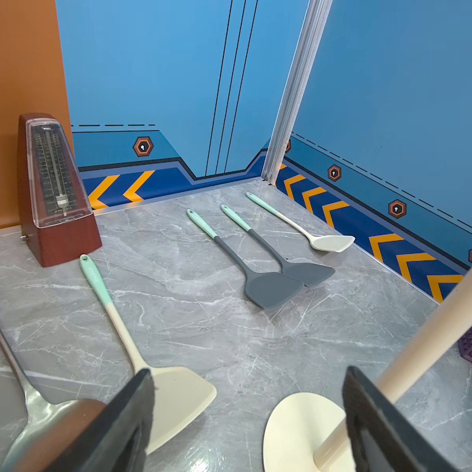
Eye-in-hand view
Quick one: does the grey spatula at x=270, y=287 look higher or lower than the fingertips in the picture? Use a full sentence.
The grey spatula at x=270, y=287 is higher in the picture.
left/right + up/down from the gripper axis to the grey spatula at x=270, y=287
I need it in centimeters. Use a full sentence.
The in-plane displacement from the gripper axis to the grey spatula at x=270, y=287 amounts to 3.6 cm right and 21.1 cm down.
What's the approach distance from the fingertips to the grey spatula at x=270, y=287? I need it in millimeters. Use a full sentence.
Along the tool axis, the grey spatula at x=270, y=287 sits beyond the tool tip by 320 mm.
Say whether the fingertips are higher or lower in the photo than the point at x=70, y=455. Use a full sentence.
The fingertips are higher in the photo.
